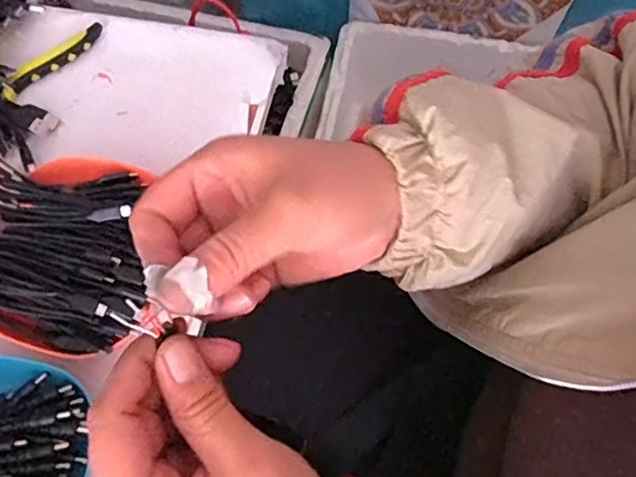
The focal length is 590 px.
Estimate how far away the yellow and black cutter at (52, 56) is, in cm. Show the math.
Edge pixels: (3, 93), (102, 28)
Physical span across the line of sight ~ 10.7 cm
Apparent span = sqrt((102 - 3)**2 + (93 - 28)**2) = 118 px
Depth = focal length * physical span / apparent span = 590 * 10.7 / 118 = 53.5 cm
